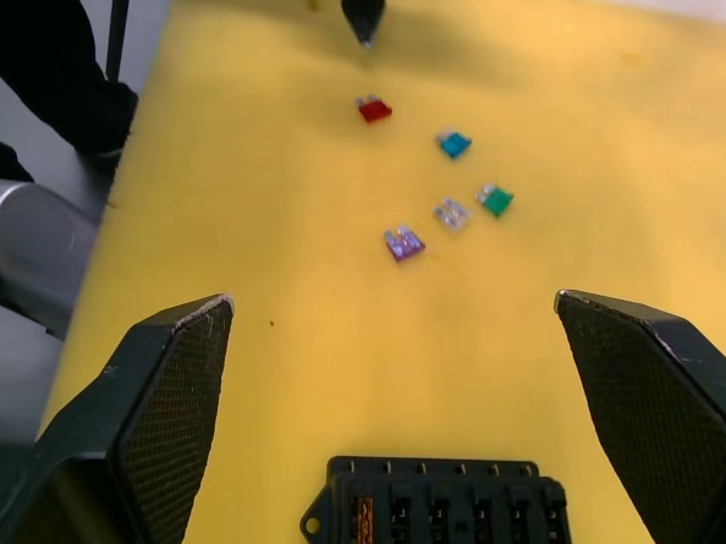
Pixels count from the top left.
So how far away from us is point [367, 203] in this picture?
26.4 cm
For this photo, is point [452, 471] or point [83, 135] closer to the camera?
Point [452, 471]
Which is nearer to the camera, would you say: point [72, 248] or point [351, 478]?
Point [351, 478]
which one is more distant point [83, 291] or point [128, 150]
Point [128, 150]
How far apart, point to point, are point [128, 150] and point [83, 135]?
76.3 cm
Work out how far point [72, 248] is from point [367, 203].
27.4 cm
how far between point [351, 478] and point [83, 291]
14.2 cm
